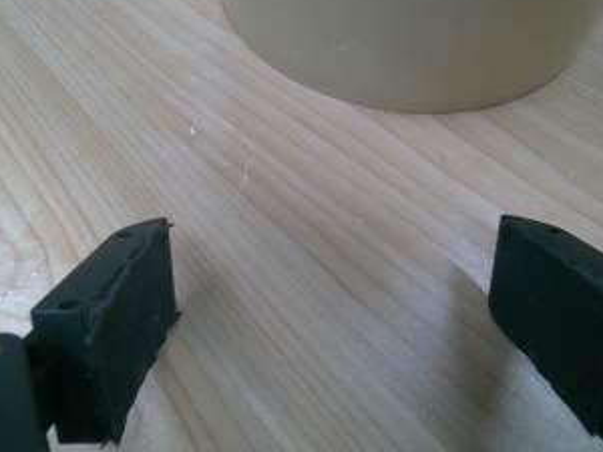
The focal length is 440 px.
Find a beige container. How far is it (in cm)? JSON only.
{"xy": [413, 41], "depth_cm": 11.1}
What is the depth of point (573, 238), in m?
0.074
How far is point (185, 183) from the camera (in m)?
0.120
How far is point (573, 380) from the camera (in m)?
0.066
